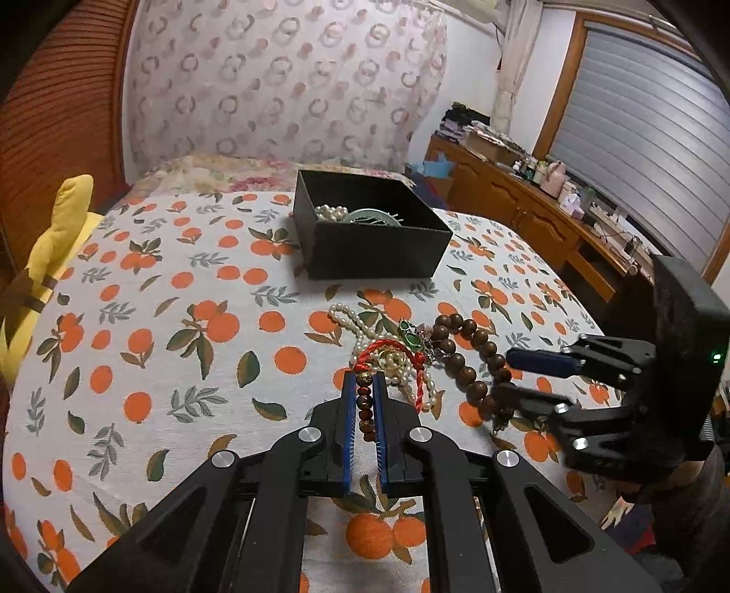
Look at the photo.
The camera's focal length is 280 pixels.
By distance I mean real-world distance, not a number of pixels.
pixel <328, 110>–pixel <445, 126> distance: 38 inches.
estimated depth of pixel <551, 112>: 51 inches.
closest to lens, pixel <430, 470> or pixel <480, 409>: Pixel <430, 470>.
